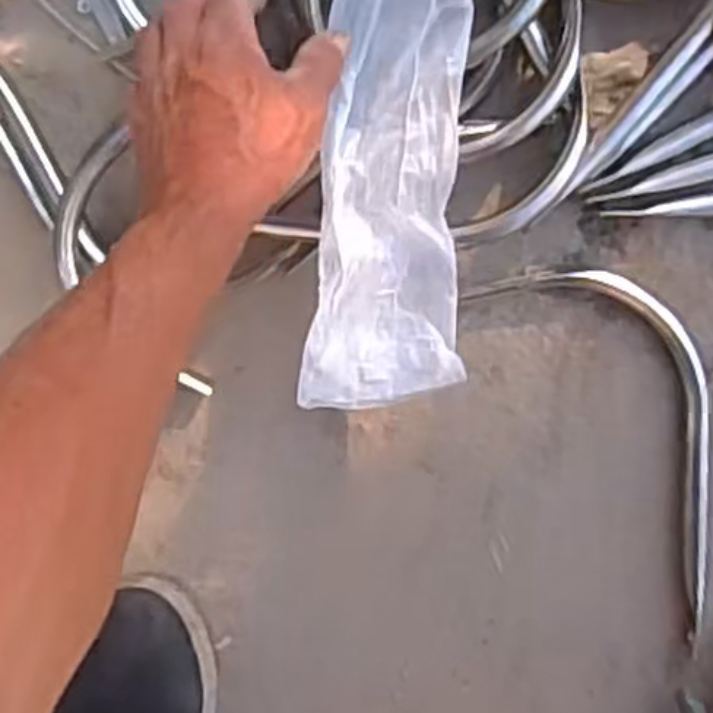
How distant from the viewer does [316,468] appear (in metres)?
0.671

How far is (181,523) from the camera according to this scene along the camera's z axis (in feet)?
2.275

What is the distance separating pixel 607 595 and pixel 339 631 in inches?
6.65

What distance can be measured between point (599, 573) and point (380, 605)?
13.7 centimetres

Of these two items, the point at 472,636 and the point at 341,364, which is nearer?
the point at 341,364

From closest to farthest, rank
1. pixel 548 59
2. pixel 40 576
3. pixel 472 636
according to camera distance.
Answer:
1. pixel 40 576
2. pixel 548 59
3. pixel 472 636

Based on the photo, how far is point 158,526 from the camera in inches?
27.29

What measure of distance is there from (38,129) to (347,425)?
262mm

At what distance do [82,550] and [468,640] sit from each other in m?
0.382

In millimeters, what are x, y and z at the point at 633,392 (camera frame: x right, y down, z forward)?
(164, 19, 626)

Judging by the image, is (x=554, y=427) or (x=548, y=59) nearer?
(x=548, y=59)

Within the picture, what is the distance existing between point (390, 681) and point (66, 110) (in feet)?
1.351

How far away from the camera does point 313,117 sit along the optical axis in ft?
1.571

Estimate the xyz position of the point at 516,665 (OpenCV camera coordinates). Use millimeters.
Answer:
(100, 186, 686)

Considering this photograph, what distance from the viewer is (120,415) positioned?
382mm

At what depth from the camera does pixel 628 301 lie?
0.603m

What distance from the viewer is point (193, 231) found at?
17.06 inches

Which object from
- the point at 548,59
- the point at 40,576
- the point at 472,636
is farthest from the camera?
the point at 472,636

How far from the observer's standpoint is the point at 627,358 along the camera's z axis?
62.1 centimetres

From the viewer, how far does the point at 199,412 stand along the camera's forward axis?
26.57 inches

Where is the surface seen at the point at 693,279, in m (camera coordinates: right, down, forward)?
(0.196, -0.045, 0.601)

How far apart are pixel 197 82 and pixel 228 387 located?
239 mm
